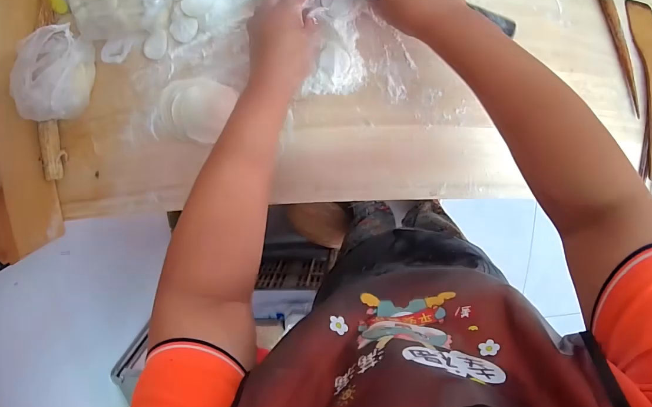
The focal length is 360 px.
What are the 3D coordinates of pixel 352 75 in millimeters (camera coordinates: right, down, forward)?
(31, -158, 423)

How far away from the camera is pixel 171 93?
1.450ft

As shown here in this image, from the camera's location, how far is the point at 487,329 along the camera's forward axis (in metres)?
0.251

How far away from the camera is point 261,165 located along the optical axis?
329 mm

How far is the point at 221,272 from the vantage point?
11.10 inches

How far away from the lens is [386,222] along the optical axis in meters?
1.086

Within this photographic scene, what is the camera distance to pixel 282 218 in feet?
3.729

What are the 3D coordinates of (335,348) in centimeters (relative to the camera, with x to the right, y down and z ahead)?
(0.7, 10.9, 25.8)

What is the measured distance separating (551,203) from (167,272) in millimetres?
331

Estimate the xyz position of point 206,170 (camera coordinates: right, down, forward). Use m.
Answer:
(-0.111, -0.032, 0.322)

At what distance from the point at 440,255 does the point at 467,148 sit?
0.153 metres

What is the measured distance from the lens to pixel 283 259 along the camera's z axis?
1.237 metres

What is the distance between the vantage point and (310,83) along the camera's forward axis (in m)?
0.428

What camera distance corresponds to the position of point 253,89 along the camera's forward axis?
0.341 meters
